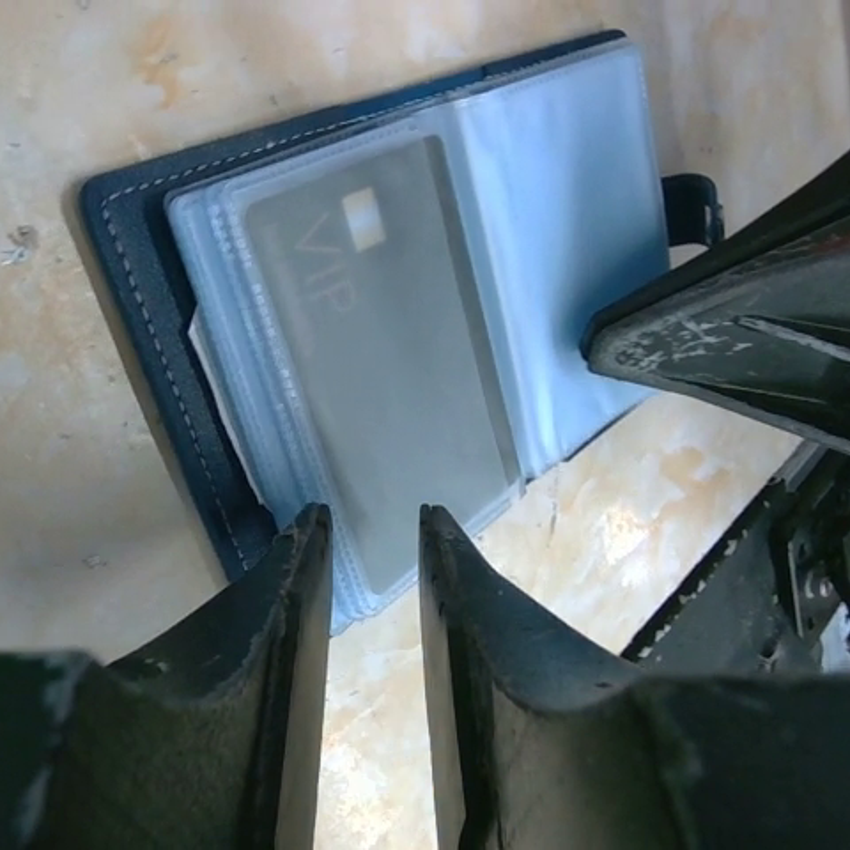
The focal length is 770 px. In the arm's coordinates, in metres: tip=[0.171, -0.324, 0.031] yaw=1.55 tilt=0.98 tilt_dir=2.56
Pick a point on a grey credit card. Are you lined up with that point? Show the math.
Grey credit card: pixel (353, 234)
Going straight down, the gripper lands at: (343, 516)
Gap right in the image ≈ 0.001 m
Gap up in the image ≈ 0.057 m
Image right, in the arm's axes = (cos(yaw), sin(yaw)) = (cos(1.55), sin(1.55)) = (0.021, 1.000)
Image up, in the arm's axes = (-sin(yaw), cos(yaw)) = (-1.000, 0.021)
Move = gap right × image right + gap up × image up = 0.001 × (0.021, 1.000) + 0.057 × (-1.000, 0.021) = (-0.057, 0.002) m
Target = tip + move = (0.171, -0.324) + (-0.057, 0.002) = (0.114, -0.322) m
Length of the move = √((-0.057)² + 0.002²) = 0.057 m
Lined up (within 0.02 m)? 0.057 ≥ 0.02, so no
